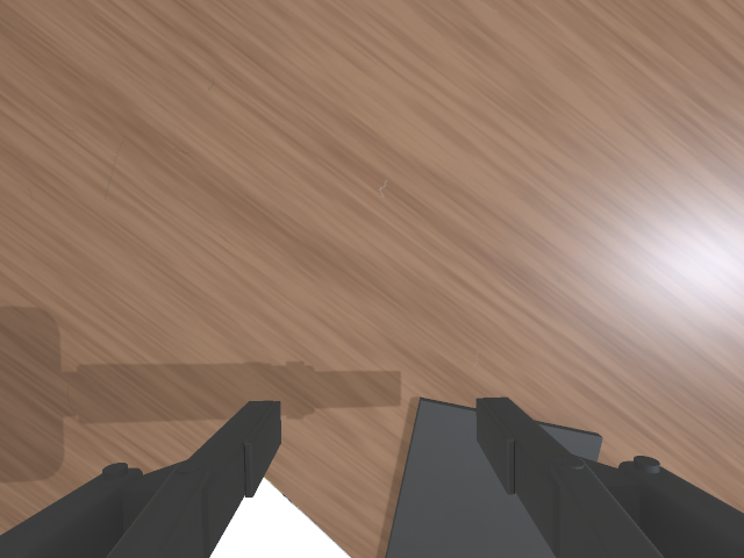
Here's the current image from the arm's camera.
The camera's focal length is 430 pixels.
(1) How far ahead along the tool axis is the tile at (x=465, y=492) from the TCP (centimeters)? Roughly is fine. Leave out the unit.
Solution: 3
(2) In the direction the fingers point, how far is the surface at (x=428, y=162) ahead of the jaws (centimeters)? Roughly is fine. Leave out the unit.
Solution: 3
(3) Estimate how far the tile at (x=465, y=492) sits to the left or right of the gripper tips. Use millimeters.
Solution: 35 right
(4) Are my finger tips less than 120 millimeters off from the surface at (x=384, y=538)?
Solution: yes
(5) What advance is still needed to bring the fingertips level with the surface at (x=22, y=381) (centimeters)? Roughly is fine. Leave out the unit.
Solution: 3
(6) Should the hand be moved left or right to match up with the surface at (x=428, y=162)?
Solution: right
